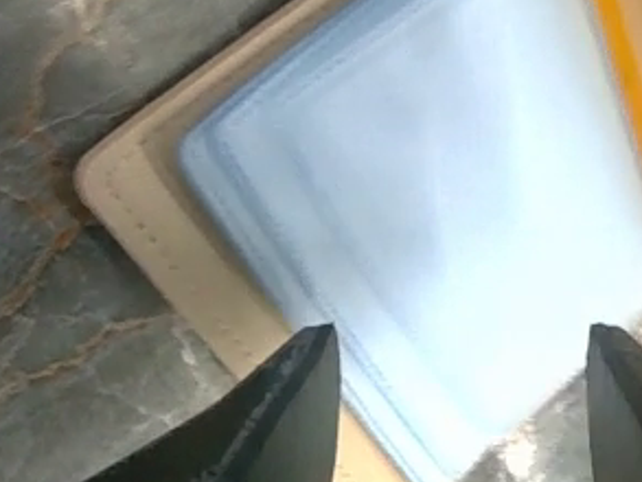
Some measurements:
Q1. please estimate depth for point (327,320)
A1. The depth is 15.8cm.

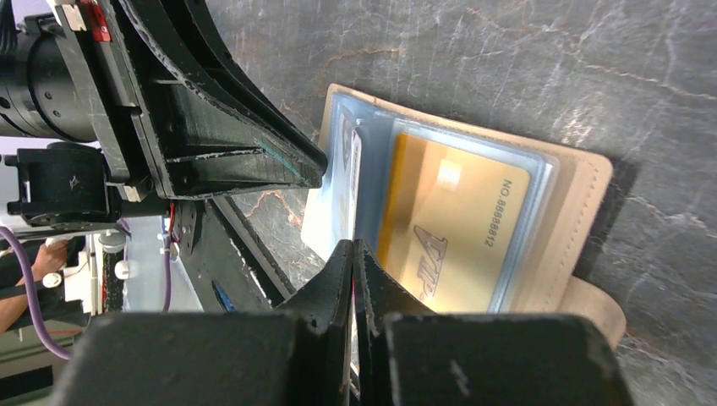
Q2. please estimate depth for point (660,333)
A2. The depth is 10.7cm.

